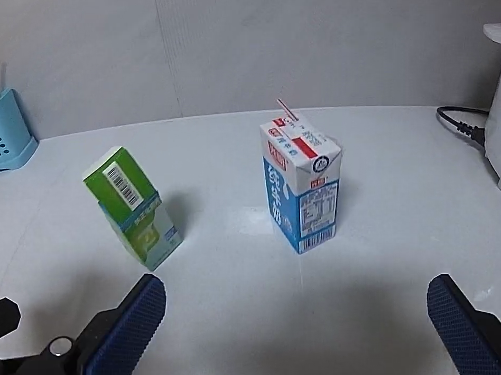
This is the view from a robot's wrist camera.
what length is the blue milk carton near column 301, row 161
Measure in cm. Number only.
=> 12.0
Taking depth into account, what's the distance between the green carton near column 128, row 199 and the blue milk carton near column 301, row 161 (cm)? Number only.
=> 14.5
